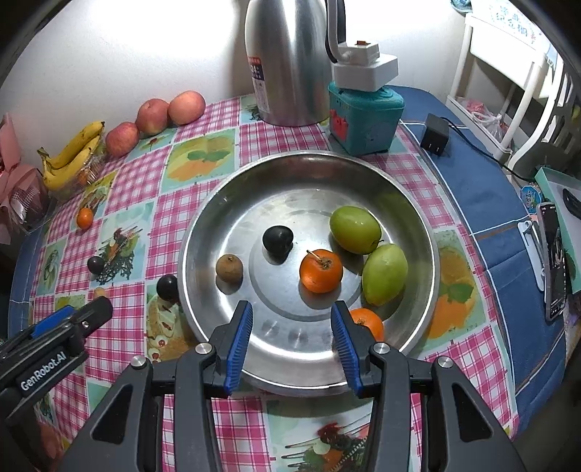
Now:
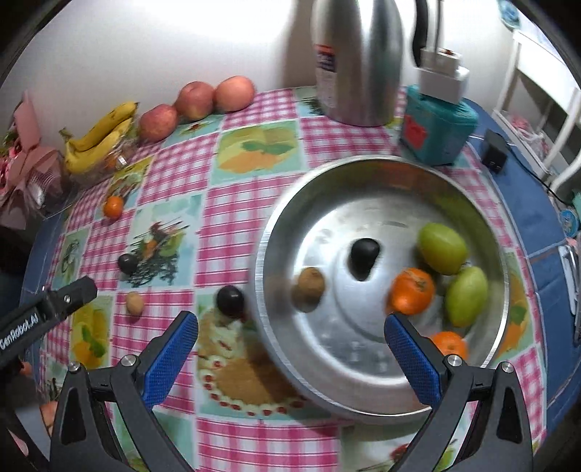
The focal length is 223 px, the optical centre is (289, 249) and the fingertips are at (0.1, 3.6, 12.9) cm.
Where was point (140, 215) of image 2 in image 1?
[106, 223]
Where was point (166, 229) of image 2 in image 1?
[125, 234]
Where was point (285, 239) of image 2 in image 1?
[209, 232]
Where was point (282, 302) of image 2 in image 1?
[205, 286]
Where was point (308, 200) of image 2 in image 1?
[229, 198]
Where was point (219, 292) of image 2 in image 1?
[159, 281]
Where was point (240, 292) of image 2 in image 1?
[175, 280]
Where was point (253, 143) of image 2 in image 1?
[197, 152]
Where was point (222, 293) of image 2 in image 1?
[161, 281]
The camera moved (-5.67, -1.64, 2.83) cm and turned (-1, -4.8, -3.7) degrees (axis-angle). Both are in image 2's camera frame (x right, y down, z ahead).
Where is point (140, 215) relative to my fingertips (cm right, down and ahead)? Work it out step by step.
Same point in image 1: (106, 223)
Lens distortion: too large to triangulate
Depth: about 25.7 cm
Right of the camera: about -20.7 cm
Down from the camera: about -4.8 cm
From the fingertips = (right, down, depth) - fingertips = (-20.7, -4.8, 25.7) - (0.1, 3.6, 12.9) = (-20.8, -8.4, 12.8) cm
Between the fingers? no
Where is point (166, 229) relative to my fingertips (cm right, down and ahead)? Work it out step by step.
Same point in image 1: (125, 234)
Lens distortion: too large to triangulate
Depth: about 23.8 cm
Right of the camera: about -14.8 cm
Down from the camera: about -2.4 cm
From the fingertips = (right, down, depth) - fingertips = (-14.8, -2.4, 23.8) - (0.1, 3.6, 12.9) = (-14.9, -6.0, 10.9) cm
Between the fingers? no
